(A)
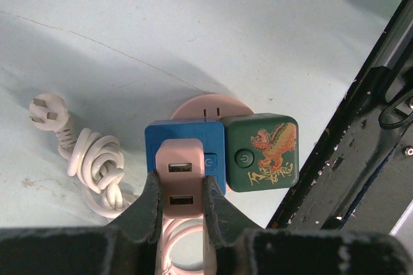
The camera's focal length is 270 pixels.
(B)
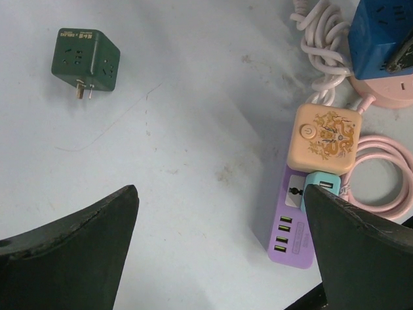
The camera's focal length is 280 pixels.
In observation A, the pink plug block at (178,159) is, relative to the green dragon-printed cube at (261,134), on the left.
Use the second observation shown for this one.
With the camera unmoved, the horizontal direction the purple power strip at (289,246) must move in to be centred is left.
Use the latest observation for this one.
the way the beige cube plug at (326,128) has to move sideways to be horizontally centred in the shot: left.
